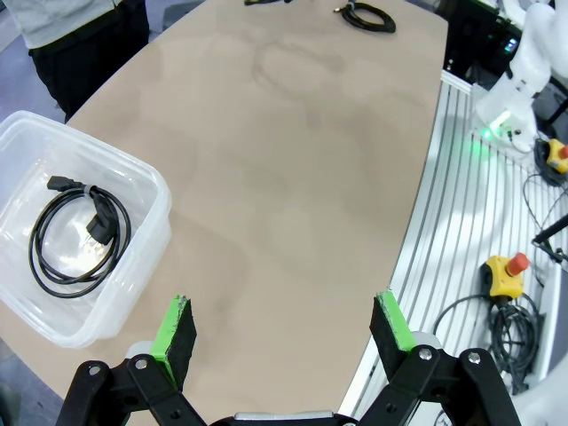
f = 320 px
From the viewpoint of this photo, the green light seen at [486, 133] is 736 mm away.
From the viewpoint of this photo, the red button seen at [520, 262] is 483 mm away.
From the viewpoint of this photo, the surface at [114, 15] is 649 mm away.
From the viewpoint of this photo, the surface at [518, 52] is 570 mm away.
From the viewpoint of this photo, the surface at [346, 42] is 620 mm away.
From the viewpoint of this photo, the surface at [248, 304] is 380 mm away.
